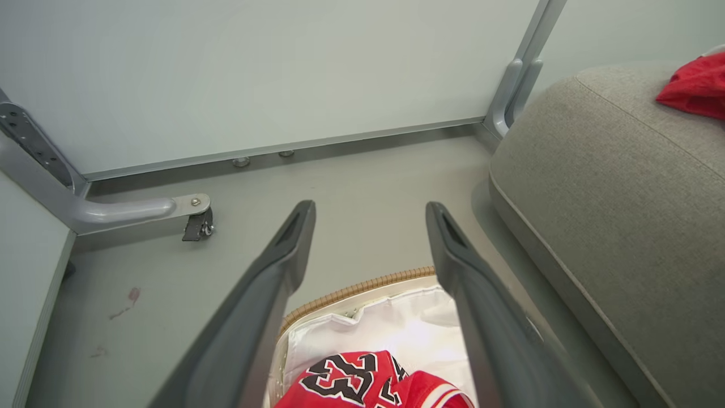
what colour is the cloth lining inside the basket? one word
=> White
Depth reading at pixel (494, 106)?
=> Around 721mm
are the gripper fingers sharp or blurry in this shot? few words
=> Somewhat blurry
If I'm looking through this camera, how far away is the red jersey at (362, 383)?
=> Around 278mm
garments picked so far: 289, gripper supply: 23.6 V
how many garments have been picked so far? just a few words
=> 289 garments
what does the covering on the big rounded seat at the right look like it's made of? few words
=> Woven fabric
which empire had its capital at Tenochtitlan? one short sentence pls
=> Tenochtitlan was the capital of the Aztec Empire.
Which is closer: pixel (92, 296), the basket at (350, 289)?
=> The basket at (350, 289)
